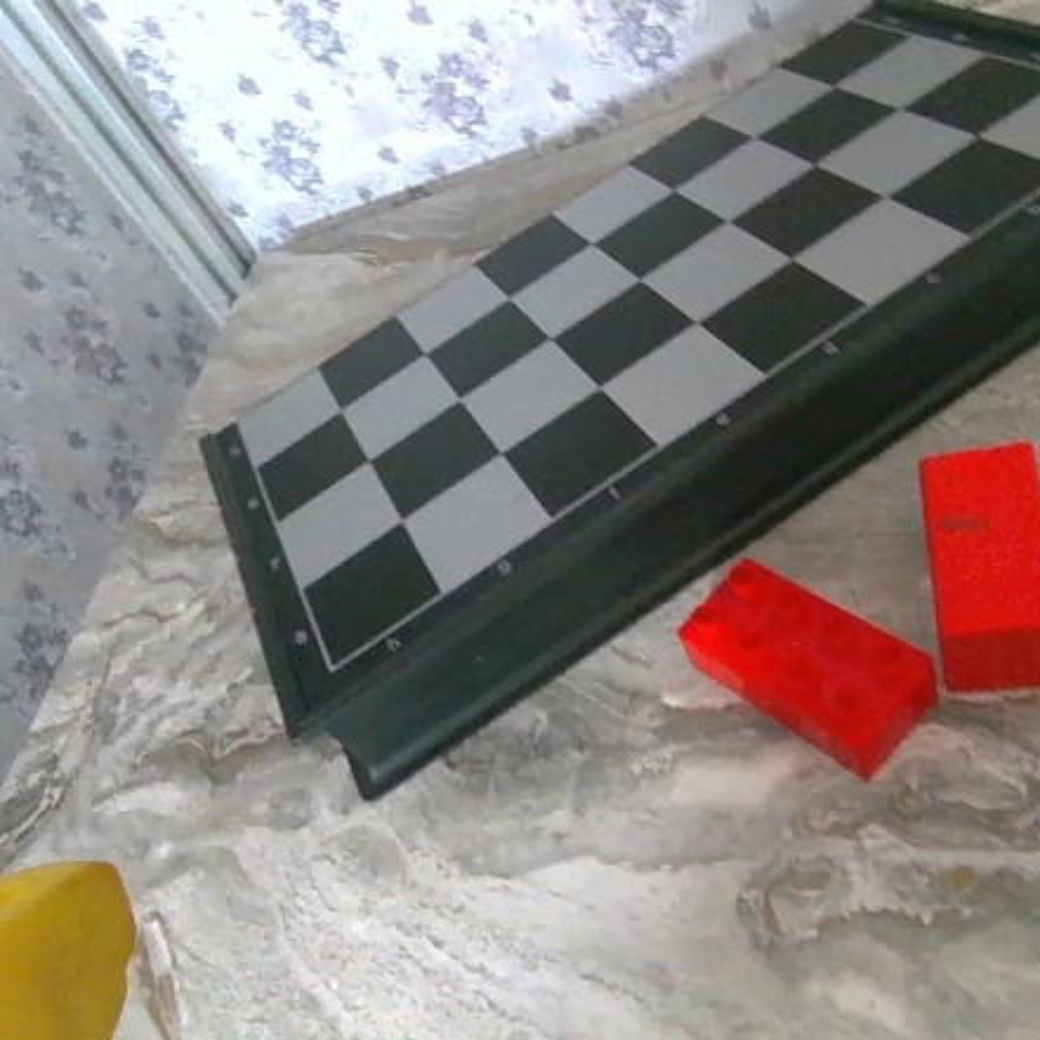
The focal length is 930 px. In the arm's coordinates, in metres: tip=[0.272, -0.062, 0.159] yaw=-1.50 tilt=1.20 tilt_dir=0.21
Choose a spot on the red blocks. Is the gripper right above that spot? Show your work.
Red blocks: pixel (833, 678)
Where the gripper would land: below the picture
Error right in the picture ≈ 0.024 m
Error up in the picture ≈ 0.102 m
Picture right, in the arm's axes = (cos(yaw), sin(yaw)) = (cos(-1.50), sin(-1.50)) = (0.071, -0.997)
Picture up, in the arm's axes = (-sin(yaw), cos(yaw)) = (0.997, 0.071)
Move = error right * picture right + error up * picture up = 0.024 * (0.071, -0.997) + 0.102 * (0.997, 0.071) = (0.103, -0.017) m
New position = tip + move = (0.272, -0.062) + (0.103, -0.017) = (0.375, -0.079) m
Distance to move = sqrt(0.103^2 + (-0.017)^2) = 0.104 m
Lined up (within 0.02 m)? 0.104 >= 0.02, so no
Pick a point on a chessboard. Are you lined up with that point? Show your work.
Chessboard: pixel (732, 307)
Where the gripper would land: below the picture
Error right in the picture ≈ 0.018 m
Error up in the picture ≈ 0.236 m
Picture right, in the arm's axes = (cos(yaw), sin(yaw)) = (cos(-1.50), sin(-1.50)) = (0.071, -0.997)
Picture up, in the arm's axes = (-sin(yaw), cos(yaw)) = (0.997, 0.071)
Move = error right * picture right + error up * picture up = 0.018 * (0.071, -0.997) + 0.236 * (0.997, 0.071) = (0.237, -0.001) m
New position = tip + move = (0.272, -0.062) + (0.237, -0.001) = (0.509, -0.063) m
Distance to move = sqrt(0.237^2 + (-0.001)^2) = 0.237 m
Lined up (within 0.02 m)? 0.237 >= 0.02, so no
